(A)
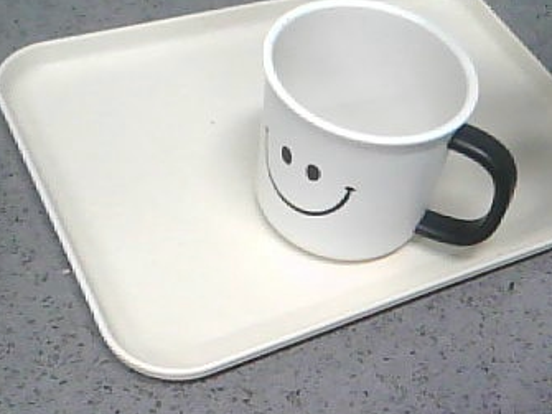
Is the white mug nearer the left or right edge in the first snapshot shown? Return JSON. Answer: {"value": "right"}
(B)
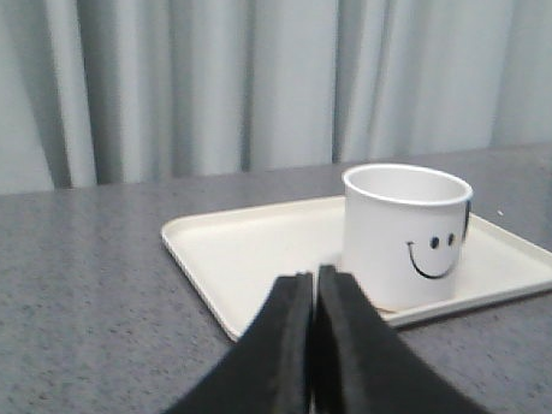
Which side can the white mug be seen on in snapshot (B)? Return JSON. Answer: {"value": "right"}
